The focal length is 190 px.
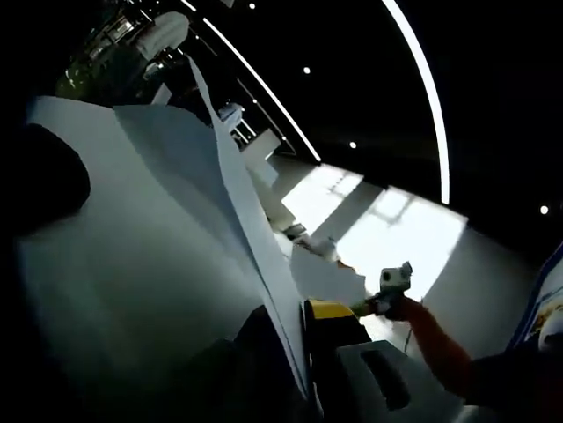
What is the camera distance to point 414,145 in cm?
216.8

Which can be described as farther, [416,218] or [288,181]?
[288,181]

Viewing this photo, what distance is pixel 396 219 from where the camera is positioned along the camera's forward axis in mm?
2704

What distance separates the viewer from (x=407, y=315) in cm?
35.6

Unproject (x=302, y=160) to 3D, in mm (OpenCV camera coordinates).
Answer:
(147, -1596, 5620)

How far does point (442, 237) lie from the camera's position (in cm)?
203.9

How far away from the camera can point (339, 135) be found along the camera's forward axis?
11.263ft

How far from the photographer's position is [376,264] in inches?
96.82

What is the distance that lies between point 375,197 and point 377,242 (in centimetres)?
94.3

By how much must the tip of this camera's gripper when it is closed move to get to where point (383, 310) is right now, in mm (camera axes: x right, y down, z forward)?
(198, 171, 220)

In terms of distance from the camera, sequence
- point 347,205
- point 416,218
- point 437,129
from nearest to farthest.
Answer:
1. point 437,129
2. point 416,218
3. point 347,205

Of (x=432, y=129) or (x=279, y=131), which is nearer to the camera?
(x=432, y=129)

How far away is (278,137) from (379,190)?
3.788m

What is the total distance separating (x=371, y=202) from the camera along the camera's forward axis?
3204 millimetres

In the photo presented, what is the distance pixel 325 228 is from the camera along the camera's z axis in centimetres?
344.2

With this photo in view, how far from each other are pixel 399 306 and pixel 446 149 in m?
1.923

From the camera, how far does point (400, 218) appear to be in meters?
2.661

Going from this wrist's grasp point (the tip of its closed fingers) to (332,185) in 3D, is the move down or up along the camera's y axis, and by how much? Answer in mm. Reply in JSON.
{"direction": "up", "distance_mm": 653}

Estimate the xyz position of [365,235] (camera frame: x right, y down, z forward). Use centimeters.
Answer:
(110.8, 37.9, 287.3)

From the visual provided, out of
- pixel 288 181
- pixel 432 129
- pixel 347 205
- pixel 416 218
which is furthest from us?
pixel 288 181

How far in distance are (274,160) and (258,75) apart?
3979 mm

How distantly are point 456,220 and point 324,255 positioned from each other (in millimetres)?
2097

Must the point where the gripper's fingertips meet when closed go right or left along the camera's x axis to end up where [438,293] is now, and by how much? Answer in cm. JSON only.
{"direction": "right", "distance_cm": 175.0}

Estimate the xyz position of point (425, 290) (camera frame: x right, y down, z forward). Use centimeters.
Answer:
(161.4, 98.2, 178.6)

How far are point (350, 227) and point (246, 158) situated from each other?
3852 mm

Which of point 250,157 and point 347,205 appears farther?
point 250,157

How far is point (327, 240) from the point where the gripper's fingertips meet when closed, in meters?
2.598
